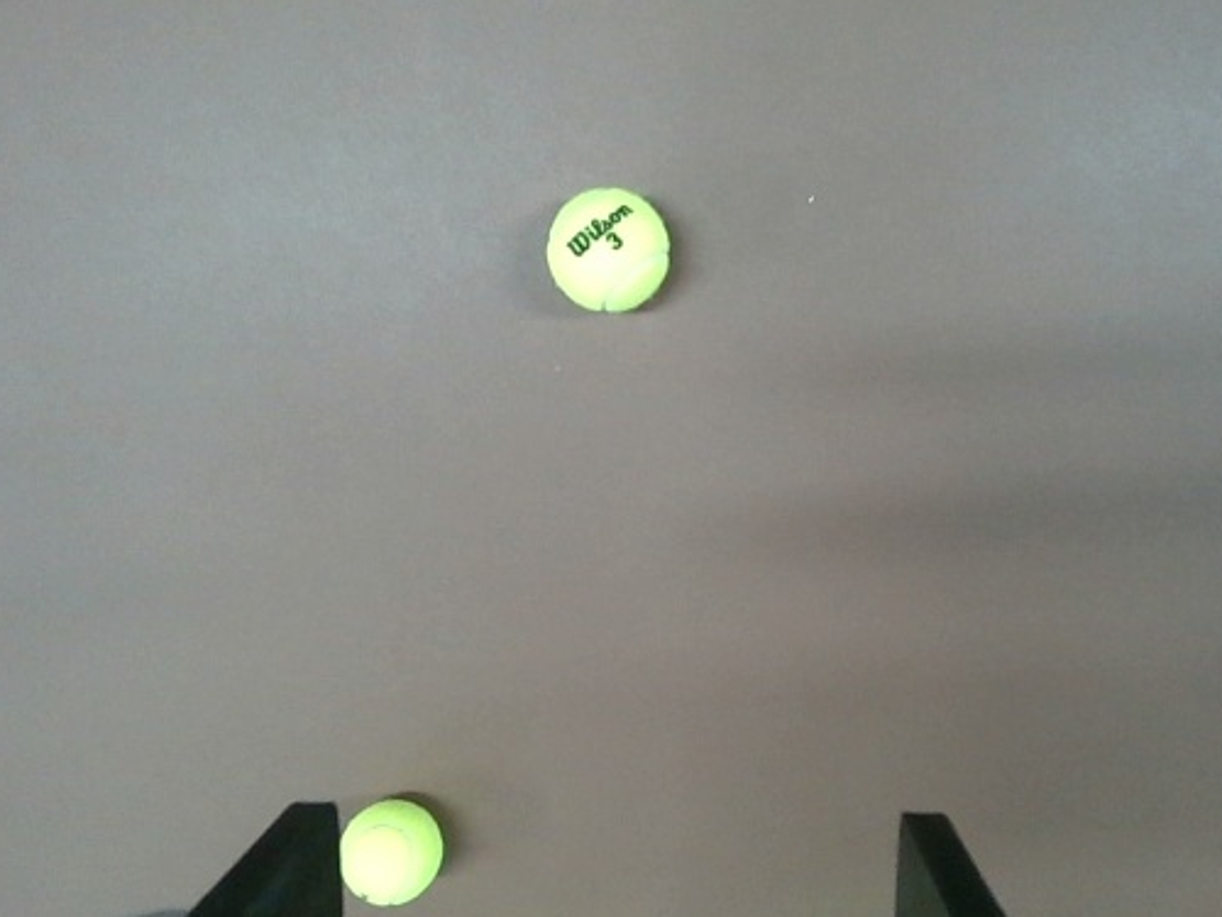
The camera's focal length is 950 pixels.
grip width for the tennis ball @ (609,245) ... 0.066 metres
depth to the tennis ball @ (609,245) ... 0.512 metres
